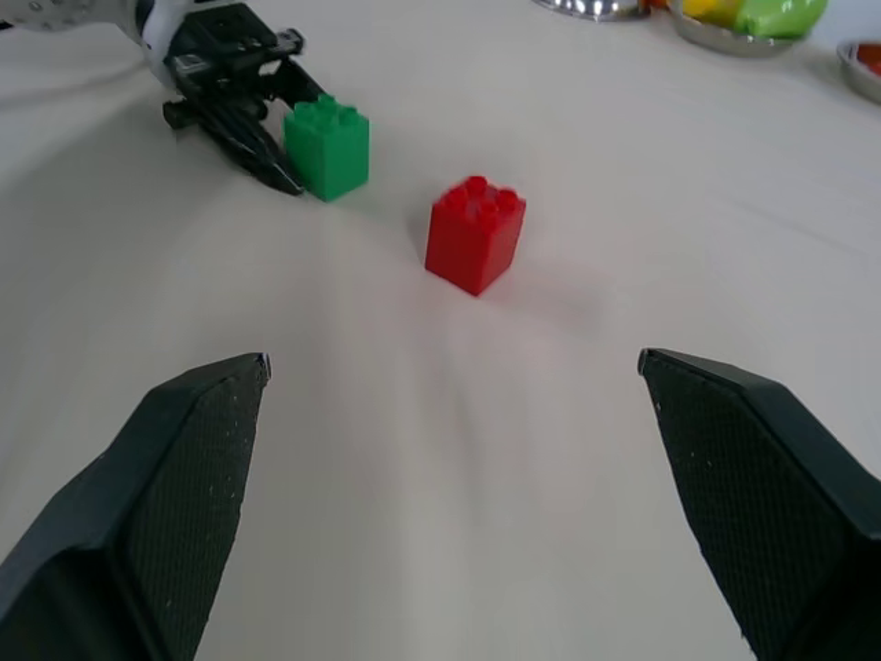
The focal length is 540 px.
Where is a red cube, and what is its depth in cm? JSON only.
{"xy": [478, 216], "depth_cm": 22.5}
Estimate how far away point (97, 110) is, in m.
0.344
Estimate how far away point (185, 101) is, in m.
0.308
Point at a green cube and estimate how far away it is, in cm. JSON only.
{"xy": [325, 131], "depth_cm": 26.2}
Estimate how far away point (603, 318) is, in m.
0.243
